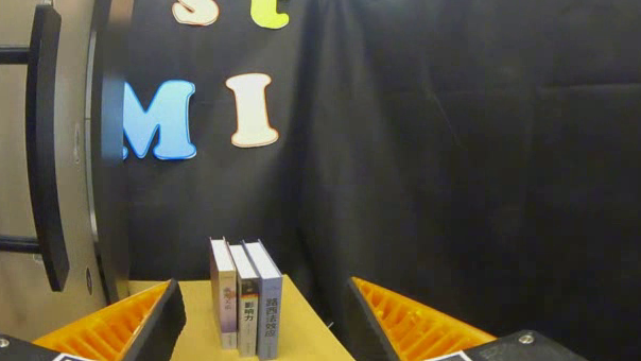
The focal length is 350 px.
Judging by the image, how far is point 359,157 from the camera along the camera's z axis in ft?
3.46

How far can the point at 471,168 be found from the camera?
0.78 meters

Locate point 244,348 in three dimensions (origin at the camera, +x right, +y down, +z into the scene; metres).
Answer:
(-0.129, 0.376, 0.577)

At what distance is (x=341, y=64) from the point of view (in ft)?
3.78

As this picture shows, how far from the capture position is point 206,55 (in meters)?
1.05

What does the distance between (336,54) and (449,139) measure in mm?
585

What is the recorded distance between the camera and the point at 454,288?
828mm

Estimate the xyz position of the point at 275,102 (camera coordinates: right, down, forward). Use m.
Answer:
(-0.154, -0.307, 1.147)

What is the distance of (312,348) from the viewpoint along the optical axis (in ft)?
2.11

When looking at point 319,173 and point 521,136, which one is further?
point 319,173

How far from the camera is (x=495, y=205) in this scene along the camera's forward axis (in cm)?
73.2

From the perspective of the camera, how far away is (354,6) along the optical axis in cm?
112.4

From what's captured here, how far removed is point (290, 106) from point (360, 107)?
259 mm

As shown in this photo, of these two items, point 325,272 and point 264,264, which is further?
point 325,272

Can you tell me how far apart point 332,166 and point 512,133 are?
58.2 centimetres

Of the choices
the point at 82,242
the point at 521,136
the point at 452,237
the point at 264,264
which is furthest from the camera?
the point at 452,237

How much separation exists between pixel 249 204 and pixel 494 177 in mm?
729

